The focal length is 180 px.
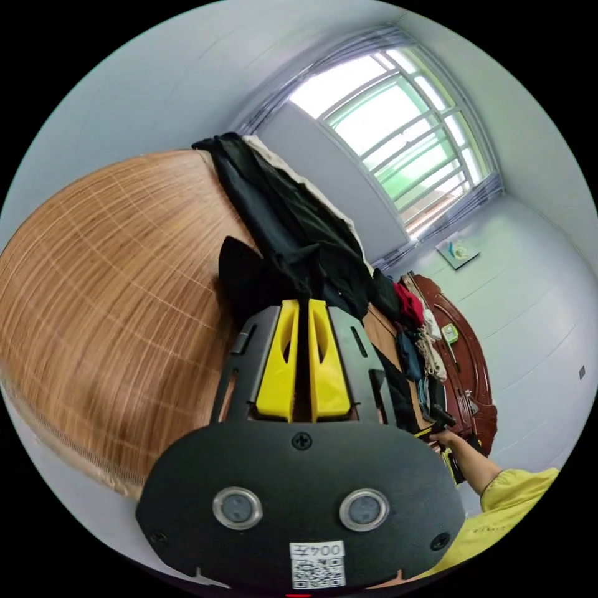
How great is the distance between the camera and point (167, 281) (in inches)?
12.96

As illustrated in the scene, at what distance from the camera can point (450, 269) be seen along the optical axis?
2612mm

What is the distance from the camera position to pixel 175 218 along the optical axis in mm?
407

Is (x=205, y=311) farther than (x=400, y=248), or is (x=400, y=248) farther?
(x=400, y=248)

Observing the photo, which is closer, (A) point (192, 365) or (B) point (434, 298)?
(A) point (192, 365)

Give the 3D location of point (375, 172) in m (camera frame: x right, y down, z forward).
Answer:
(1.302, -2.280, 2.369)

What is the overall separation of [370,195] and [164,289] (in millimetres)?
3266

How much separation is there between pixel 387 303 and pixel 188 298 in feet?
5.121

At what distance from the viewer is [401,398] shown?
2.318 ft

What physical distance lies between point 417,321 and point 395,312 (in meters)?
0.351

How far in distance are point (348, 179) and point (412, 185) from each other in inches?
53.33

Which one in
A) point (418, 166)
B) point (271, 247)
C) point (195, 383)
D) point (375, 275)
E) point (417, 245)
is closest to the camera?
point (195, 383)

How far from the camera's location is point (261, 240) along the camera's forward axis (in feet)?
2.043

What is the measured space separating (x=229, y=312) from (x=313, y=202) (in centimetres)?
89.5

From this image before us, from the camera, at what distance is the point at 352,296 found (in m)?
0.917

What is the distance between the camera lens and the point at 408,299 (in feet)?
5.434

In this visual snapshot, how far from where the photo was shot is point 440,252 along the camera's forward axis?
290.5 centimetres

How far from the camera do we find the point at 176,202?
0.424 metres

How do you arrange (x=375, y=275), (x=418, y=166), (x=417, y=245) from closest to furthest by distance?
(x=375, y=275) < (x=418, y=166) < (x=417, y=245)

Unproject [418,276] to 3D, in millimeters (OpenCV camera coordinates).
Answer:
(2325, -551, 3002)

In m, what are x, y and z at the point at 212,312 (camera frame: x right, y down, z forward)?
(-0.207, 0.018, 0.385)

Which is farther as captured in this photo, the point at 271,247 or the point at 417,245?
the point at 417,245

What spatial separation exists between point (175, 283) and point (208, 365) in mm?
202
